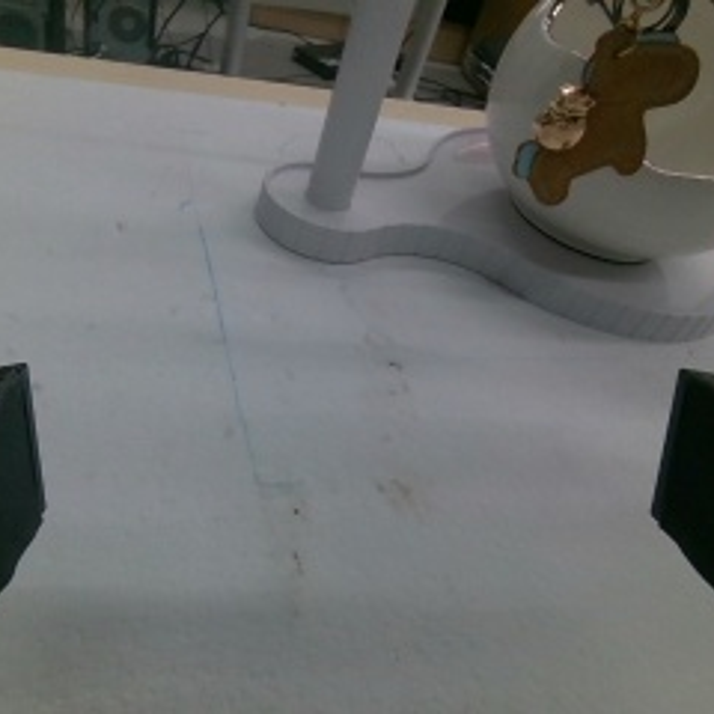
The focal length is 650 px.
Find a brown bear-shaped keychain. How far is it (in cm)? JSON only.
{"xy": [644, 66], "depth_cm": 21.7}
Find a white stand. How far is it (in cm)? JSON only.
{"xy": [432, 212], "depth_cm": 29.2}
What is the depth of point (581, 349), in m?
0.268
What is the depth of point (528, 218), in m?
0.299
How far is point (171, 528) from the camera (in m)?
0.170
